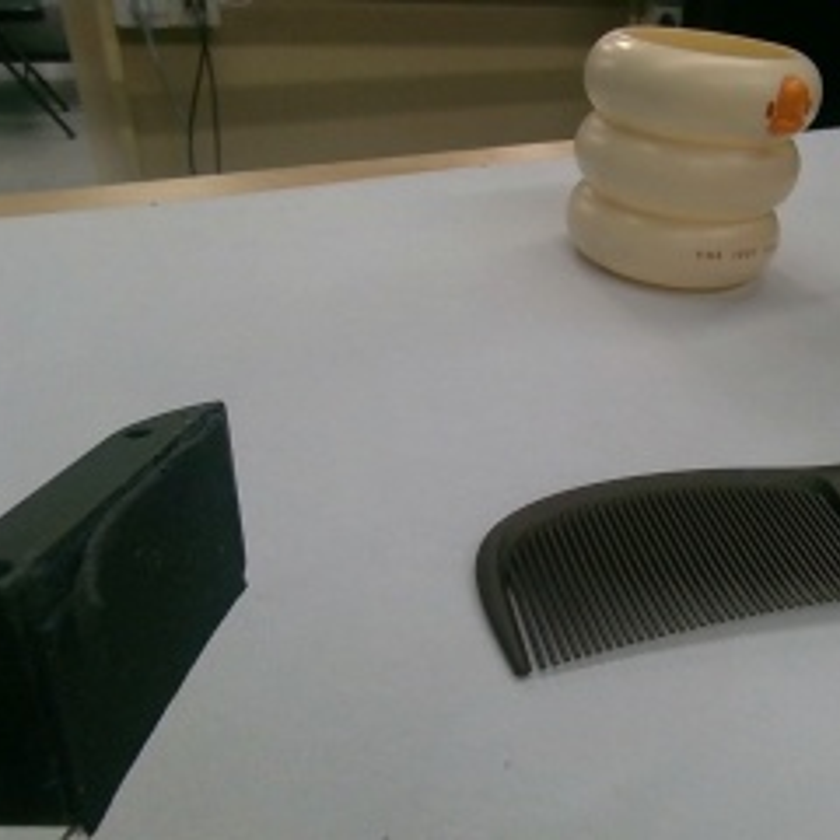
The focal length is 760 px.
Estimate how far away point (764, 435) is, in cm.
26.1
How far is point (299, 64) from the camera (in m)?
1.475
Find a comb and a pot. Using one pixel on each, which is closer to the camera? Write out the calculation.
Comb: at (694, 558), depth ≈ 19.8 cm
Pot: at (694, 155), depth ≈ 31.5 cm
Comparison: 19.8 < 31.5
Answer: comb
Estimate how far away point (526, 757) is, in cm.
15.4
